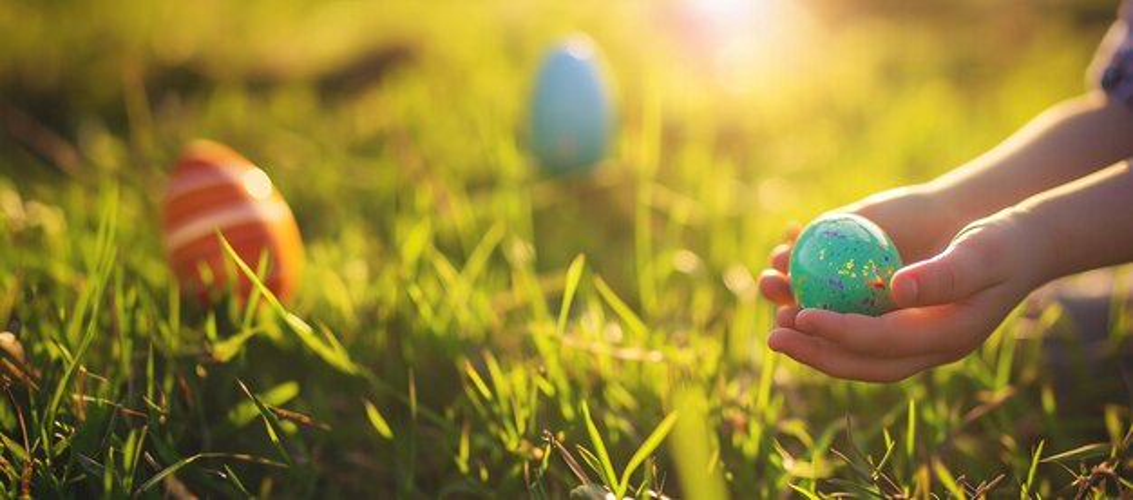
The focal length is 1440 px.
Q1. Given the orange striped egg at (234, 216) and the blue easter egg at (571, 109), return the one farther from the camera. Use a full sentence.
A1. Looking at the orange striped egg at (234, 216) and the blue easter egg at (571, 109), the one further back is the blue easter egg.

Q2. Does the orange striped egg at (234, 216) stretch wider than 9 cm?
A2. Nope.

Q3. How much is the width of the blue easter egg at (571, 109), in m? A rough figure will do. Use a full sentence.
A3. The width across the blue easter egg at (571, 109) works out to 0.04 m.

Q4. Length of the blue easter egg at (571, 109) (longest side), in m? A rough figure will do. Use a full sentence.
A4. The estimated length of the blue easter egg at (571, 109) is 0.06 m.

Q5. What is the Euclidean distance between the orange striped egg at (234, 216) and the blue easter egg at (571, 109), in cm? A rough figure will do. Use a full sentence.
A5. Taking depth into account, the orange striped egg at (234, 216) and the blue easter egg at (571, 109) are 19 cm apart.

